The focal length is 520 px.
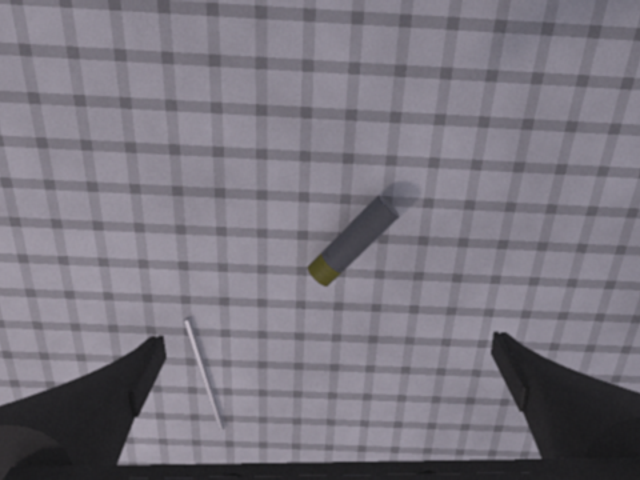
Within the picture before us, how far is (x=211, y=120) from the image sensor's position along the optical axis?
23.3cm

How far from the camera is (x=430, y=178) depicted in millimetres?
241

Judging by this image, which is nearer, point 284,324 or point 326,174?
point 326,174

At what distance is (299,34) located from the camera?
217 mm

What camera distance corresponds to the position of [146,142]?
0.779 feet

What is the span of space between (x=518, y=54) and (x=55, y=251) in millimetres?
236

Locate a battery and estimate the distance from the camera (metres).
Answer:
[354, 240], 0.240 metres

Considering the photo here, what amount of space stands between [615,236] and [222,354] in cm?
21.2

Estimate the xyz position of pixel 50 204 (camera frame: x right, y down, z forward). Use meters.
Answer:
(-0.129, -0.017, 0.251)

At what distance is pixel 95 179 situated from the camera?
0.805 ft

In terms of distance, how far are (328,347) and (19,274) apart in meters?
0.163

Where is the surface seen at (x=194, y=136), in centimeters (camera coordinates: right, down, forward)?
(-5.7, -4.7, 23.6)

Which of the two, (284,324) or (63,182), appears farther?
(284,324)

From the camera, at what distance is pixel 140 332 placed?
0.920 ft

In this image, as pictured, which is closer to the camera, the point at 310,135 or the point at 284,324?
the point at 310,135

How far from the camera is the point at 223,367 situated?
0.289 m

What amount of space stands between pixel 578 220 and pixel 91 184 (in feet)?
0.766

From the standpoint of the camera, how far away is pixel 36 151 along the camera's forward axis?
0.240 m
